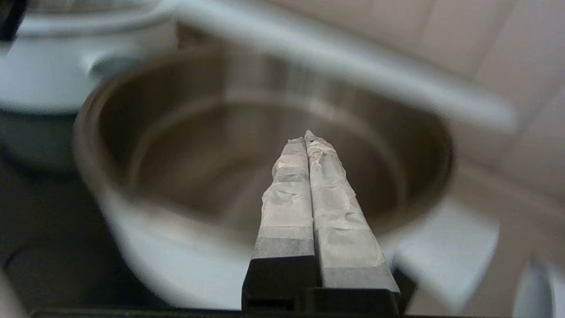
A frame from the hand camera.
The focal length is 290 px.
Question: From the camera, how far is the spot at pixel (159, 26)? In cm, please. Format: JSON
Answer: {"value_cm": 42.9}

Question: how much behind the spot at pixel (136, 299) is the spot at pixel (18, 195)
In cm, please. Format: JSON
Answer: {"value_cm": 6.6}

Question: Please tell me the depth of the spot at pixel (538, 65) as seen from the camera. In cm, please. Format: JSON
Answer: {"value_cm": 28.1}

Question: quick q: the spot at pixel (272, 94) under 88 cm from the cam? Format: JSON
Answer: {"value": true}

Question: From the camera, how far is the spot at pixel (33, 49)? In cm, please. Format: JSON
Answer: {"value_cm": 33.5}

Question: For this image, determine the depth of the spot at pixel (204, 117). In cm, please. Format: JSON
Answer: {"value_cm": 35.4}

